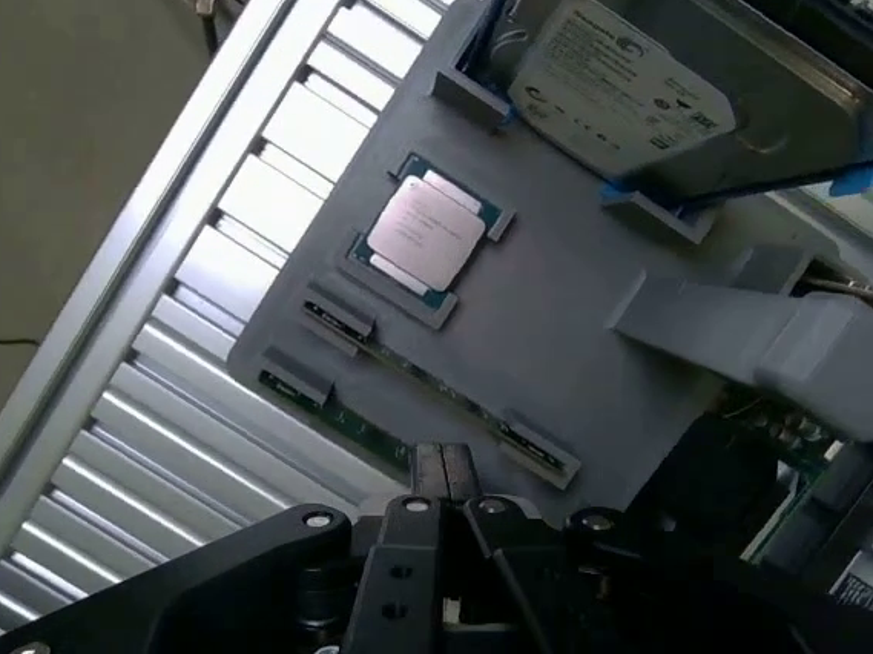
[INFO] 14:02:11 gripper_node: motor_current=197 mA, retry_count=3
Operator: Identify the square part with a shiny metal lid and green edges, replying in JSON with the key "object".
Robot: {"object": "computer processor"}
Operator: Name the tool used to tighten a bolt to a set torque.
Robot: A torque wrench
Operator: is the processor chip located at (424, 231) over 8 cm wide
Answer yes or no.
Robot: no
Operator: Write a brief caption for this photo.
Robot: Robot gripper over computer parts
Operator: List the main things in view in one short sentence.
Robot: A processor, two memory modules and a hard drive sit on a grey holder beside a slatted metal surface, with a black gripper in front.
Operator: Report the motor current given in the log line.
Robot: 197 mA
